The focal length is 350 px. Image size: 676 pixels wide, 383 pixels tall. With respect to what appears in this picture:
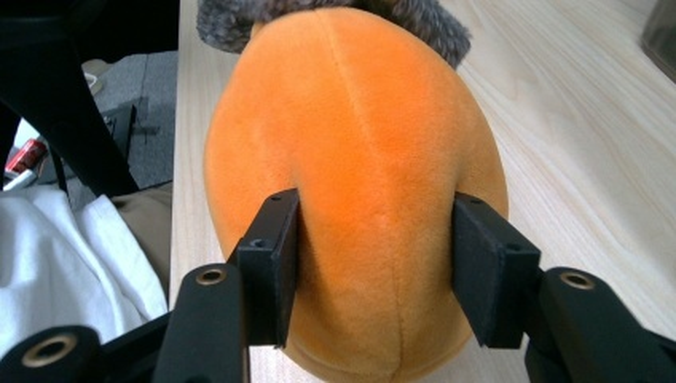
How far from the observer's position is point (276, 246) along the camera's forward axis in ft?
0.233

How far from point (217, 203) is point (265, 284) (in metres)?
0.055

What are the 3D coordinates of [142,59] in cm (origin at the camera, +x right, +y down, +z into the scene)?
(-89.9, -60.5, 158.7)

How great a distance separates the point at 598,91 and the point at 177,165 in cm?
28.8

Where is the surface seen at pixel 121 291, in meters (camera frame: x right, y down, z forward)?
(-0.167, 0.077, 0.266)

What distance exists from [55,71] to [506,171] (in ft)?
1.388

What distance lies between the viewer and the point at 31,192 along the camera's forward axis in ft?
1.071

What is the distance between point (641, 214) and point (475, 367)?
0.393 feet

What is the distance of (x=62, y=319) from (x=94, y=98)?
1592 mm

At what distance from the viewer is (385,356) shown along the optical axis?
0.278 feet

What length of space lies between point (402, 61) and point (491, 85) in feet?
0.576

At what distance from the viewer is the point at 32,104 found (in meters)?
0.363

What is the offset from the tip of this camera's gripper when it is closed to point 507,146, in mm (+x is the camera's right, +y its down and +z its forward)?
(96, -34, 101)

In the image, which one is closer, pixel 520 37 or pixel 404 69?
pixel 404 69

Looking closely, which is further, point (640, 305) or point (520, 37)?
point (520, 37)

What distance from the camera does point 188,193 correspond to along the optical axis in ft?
0.737

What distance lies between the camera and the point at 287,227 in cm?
7.9

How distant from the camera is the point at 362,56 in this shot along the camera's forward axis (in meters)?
0.097

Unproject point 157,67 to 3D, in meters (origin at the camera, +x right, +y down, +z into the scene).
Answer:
(-0.807, -0.550, 1.538)

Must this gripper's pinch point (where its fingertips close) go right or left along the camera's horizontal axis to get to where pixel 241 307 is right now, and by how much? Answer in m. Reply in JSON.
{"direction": "left", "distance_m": 0.025}

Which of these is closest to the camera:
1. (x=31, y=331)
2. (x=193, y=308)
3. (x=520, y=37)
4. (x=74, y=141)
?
(x=193, y=308)

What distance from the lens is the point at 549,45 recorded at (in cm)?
26.0

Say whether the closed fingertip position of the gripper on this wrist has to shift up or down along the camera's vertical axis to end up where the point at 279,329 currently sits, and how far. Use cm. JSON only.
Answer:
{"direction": "down", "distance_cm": 2.3}

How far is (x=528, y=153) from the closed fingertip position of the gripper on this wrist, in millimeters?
145

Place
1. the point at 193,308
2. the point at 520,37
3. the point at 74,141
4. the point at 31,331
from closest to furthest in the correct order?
the point at 193,308 < the point at 31,331 < the point at 520,37 < the point at 74,141

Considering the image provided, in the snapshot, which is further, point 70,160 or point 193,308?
point 70,160

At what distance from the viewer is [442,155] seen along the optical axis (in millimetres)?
93
